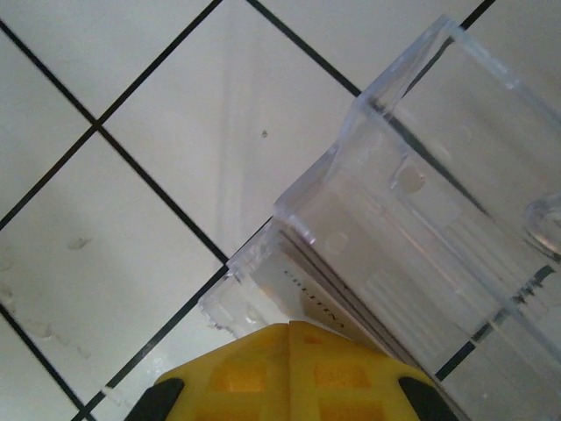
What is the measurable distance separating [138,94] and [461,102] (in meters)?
0.156

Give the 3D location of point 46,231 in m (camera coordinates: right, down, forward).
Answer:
(-0.119, 0.009, 0.174)

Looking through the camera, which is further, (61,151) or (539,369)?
(61,151)

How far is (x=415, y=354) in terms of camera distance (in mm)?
149

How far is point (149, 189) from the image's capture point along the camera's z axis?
0.558ft

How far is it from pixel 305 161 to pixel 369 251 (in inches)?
1.98

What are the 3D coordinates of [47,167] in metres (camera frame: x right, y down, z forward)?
(-0.120, -0.024, 0.177)

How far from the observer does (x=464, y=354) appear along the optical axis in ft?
0.485

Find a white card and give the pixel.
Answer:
(310, 298)

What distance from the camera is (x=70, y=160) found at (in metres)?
0.176

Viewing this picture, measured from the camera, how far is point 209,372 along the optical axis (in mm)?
67

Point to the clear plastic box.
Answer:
[421, 192]

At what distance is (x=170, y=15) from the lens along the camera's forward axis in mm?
176

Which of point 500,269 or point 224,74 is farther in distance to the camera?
point 224,74

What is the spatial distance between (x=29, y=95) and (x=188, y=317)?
0.474 ft

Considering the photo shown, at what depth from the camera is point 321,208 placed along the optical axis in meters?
0.158

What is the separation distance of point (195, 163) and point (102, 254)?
65 millimetres

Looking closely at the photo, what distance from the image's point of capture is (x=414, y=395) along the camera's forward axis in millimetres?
57
